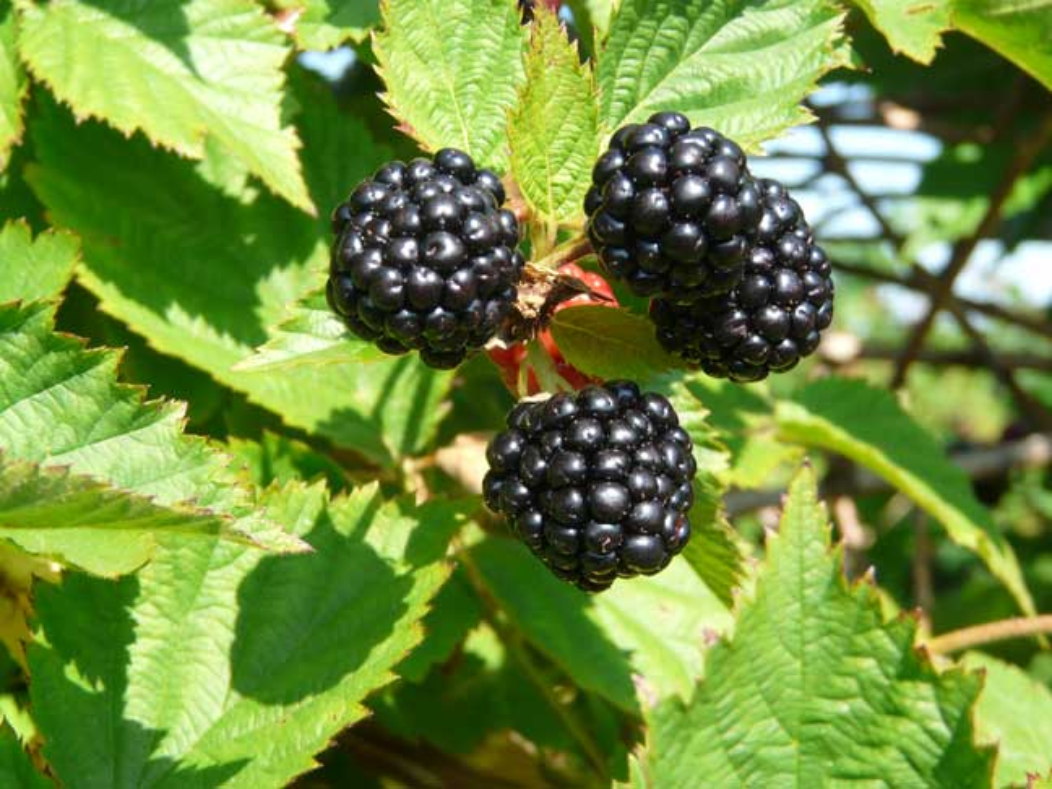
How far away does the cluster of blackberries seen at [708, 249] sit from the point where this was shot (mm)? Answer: Looks like 197 mm.
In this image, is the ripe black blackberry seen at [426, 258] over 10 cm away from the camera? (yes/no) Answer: Yes.
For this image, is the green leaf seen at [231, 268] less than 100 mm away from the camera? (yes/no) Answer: No.
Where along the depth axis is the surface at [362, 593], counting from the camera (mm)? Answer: About 231 mm from the camera.
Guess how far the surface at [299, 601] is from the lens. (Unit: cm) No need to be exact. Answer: The camera is 23 cm from the surface at [299, 601].
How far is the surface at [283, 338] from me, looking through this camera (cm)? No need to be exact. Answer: Around 21 cm.
